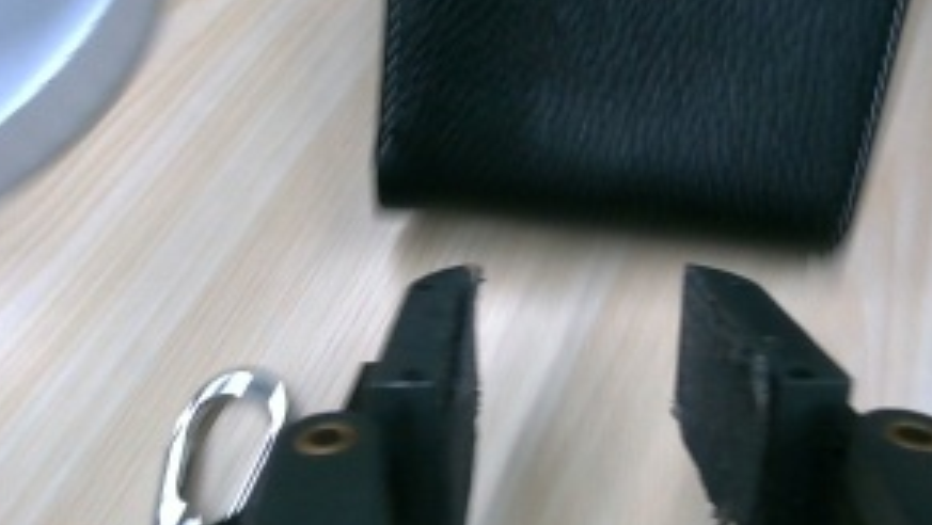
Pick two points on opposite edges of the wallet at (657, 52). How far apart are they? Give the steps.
Physical span: about 10.3 cm
Edge pixels: (387, 33), (888, 69)
Span in the image = sqrt((888 - 387)^2 + (69 - 33)^2) = 502 px
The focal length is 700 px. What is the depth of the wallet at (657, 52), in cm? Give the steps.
Distance = focal length * physical span / span in the image = 700 * 10.3 / 502 = 14.4 cm
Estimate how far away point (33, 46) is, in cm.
16.4
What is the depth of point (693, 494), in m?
0.13
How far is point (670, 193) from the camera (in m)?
0.14
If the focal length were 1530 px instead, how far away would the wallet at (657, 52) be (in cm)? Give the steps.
Distance = focal length * physical span / span in the image = 1530 * 10.3 / 502 = 31.4 cm
